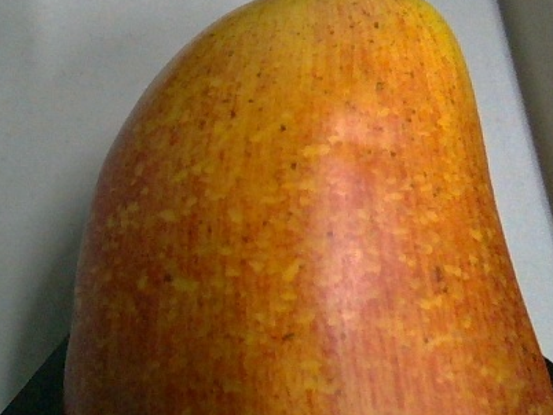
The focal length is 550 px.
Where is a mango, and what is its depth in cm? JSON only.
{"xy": [323, 278], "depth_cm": 5.4}
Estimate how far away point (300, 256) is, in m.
0.055
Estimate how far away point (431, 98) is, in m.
0.065
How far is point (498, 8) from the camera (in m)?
0.132
